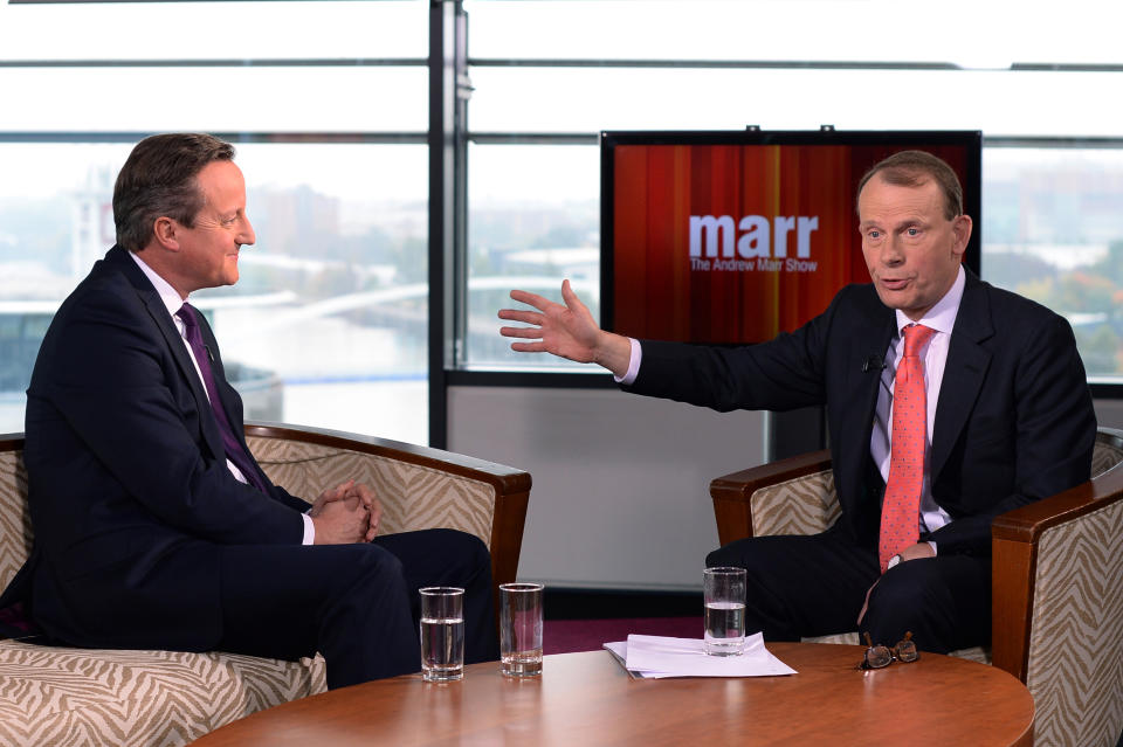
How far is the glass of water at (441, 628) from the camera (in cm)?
439.8
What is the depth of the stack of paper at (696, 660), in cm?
448.7
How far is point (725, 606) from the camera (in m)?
4.518
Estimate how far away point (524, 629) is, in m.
4.420
